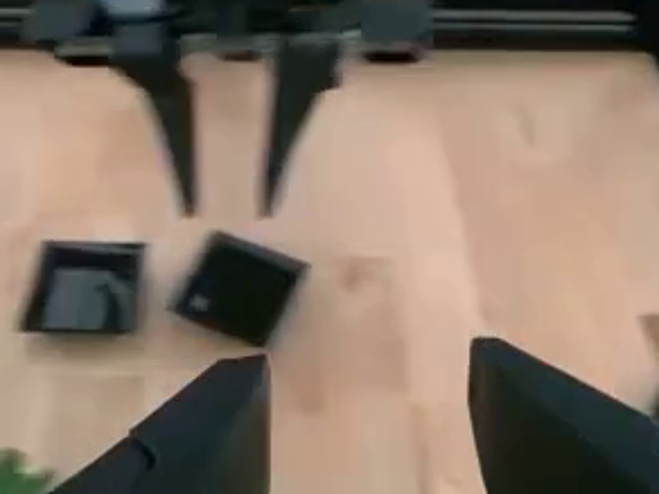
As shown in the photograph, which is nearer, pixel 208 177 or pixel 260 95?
pixel 208 177

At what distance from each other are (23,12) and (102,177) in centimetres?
18.5

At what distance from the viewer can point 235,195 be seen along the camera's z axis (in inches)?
18.51

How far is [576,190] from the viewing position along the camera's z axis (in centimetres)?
49.4

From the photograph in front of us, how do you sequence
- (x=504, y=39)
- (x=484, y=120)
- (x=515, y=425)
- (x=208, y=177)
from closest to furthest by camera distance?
(x=515, y=425), (x=208, y=177), (x=484, y=120), (x=504, y=39)

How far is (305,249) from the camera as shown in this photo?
448 mm

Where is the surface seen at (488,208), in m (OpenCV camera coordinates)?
(0.102, -0.025, 0.478)

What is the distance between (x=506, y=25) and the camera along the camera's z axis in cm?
58.3

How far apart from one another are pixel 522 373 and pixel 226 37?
0.864ft

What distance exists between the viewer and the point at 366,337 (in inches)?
16.19

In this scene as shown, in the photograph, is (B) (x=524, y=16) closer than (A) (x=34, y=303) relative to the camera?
No

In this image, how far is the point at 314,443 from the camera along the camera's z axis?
37.0 cm

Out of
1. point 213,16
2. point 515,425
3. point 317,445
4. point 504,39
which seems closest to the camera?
point 515,425

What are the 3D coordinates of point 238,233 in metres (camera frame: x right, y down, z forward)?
(-0.057, -0.009, 0.452)

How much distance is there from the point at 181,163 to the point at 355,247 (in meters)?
0.151

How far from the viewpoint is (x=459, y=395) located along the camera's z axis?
0.393 metres

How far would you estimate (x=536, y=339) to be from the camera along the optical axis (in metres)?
0.418

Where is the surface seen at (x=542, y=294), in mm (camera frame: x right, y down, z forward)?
(125, 28, 439)

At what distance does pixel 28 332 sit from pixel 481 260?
267mm

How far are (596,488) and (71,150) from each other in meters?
0.471

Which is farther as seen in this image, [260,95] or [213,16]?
[260,95]

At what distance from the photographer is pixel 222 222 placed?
0.456 meters

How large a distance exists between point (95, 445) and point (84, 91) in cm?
27.5
